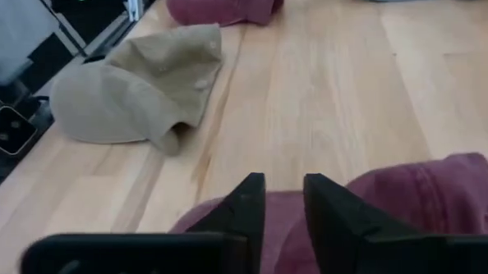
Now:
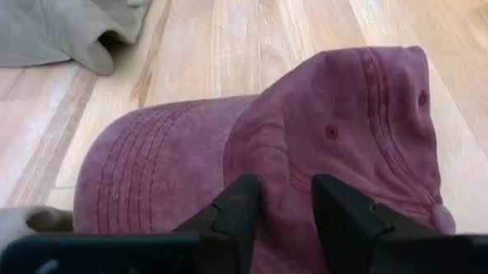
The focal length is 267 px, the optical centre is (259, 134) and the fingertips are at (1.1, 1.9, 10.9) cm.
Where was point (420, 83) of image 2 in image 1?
[483, 198]
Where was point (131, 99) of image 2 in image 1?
[192, 182]
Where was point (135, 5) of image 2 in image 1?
[201, 88]
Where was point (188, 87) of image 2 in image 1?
[242, 172]
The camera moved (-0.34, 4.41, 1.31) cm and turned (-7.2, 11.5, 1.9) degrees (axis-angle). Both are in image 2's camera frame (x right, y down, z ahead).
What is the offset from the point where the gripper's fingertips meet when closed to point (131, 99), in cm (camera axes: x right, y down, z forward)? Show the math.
Same point in image 1: (192, 182)
Lens distortion: small
With the camera's turn undone = (192, 182) rotated by (7.2, -11.5, -1.9) degrees = (134, 153)
Shift in y = 153 - 99 = 54 px
Pixels from centre = 153 - 134 = 19 px
Depth = (focal length * move down - pixels from centre * move ahead) / shift = (267 * 4.41 - 19 * 1.31) / 54 = (1177.47 - 24.89) / 54 = 1152.58 / 54 = 21.3 cm
Right of the camera = (x - centre x) * depth / focal length = (131 - 259) * 21.3 / 267 = -10.2 cm
Down from the camera = (y - centre y) * depth / focal length = (99 - 134) * 21.3 / 267 = -2.8 cm
Offset = (right, down, depth) - fingertips = (-10.2, -2.8, 21.3) - (1.1, 1.9, 10.9) = (-11.3, -4.7, 10.4) cm
Is that point where the fingertips would close? no
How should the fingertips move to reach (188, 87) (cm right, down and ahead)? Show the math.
Same point in image 1: (242, 172)
Lens distortion: small
With the camera's turn undone = (242, 172) rotated by (7.2, -11.5, -1.9) degrees = (188, 140)
Shift in y = 140 - 87 = 53 px
Pixels from centre = 140 - 134 = 6 px
Depth = (focal length * move down - pixels from centre * move ahead) / shift = (267 * 4.41 - 6 * 1.31) / 53 = (1177.47 - 7.86) / 53 = 1169.61 / 53 = 22.1 cm
Right of the camera = (x - centre x) * depth / focal length = (188 - 259) * 22.1 / 267 = -5.9 cm
Down from the camera = (y - centre y) * depth / focal length = (87 - 134) * 22.1 / 267 = -3.9 cm
Offset = (right, down, depth) - fingertips = (-5.9, -3.9, 22.1) - (1.1, 1.9, 10.9) = (-7.0, -5.8, 11.2) cm
Is that point where the fingertips would close? no
